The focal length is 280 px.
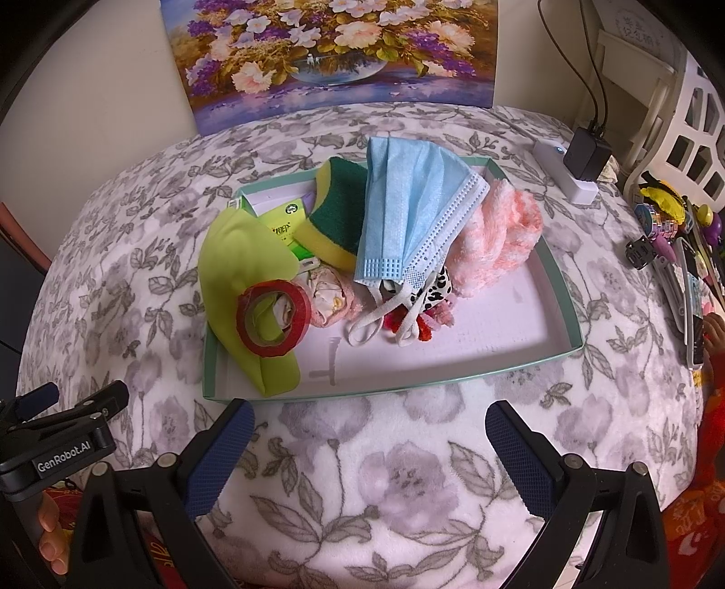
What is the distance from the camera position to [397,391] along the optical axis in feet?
0.635

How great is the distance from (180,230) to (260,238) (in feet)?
0.664

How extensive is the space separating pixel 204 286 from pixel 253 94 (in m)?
0.445

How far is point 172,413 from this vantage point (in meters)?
0.201

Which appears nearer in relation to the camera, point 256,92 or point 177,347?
point 177,347

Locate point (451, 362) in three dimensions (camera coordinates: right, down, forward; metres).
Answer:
(0.064, 0.033, 0.204)

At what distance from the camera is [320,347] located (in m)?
0.217

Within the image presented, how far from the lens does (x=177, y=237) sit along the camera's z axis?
29.5 cm

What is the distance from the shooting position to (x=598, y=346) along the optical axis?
196 millimetres

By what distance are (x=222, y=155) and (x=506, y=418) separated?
1.706ft

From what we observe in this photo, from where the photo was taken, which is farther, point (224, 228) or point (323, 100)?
point (323, 100)

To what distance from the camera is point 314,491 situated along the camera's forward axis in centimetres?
17.2

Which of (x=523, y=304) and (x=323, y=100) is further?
(x=323, y=100)

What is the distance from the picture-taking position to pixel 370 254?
0.151m

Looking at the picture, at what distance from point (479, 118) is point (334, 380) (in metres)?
0.475

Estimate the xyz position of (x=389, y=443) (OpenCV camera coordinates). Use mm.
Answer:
(16, 89, 185)

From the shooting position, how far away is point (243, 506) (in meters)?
0.167

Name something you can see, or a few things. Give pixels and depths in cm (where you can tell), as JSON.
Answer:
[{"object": "fluffy pink cloth", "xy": [496, 236], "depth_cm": 19.9}, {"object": "blue face mask", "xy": [408, 208], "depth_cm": 14.3}, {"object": "lime-green cloth", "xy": [234, 263], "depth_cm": 19.4}, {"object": "red tape roll", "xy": [272, 319], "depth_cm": 20.1}, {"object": "flower painting", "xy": [334, 50]}, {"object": "black charger", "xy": [575, 166], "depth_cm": 24.4}]
